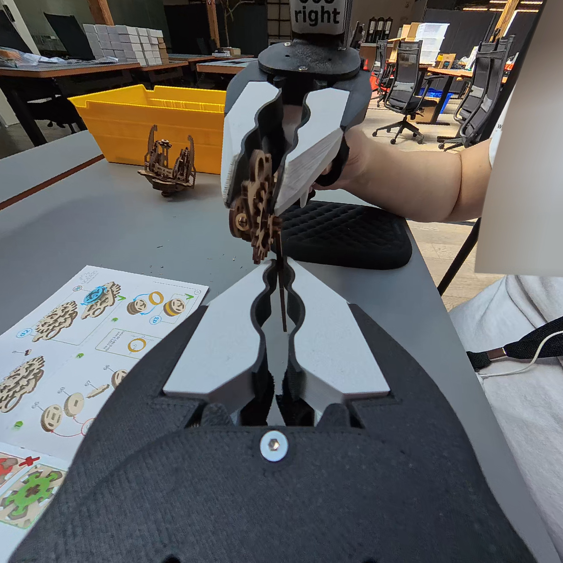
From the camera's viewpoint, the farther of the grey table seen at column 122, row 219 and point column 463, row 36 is point column 463, row 36.
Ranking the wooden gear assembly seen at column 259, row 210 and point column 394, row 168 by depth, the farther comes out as point column 394, row 168.
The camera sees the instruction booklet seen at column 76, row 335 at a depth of 19.9 centimeters.
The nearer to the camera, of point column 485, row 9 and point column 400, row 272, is point column 400, row 272.
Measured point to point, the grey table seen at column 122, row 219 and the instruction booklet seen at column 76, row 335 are 19.2 centimeters apart.
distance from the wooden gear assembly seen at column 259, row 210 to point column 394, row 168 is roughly 25.0 centimeters
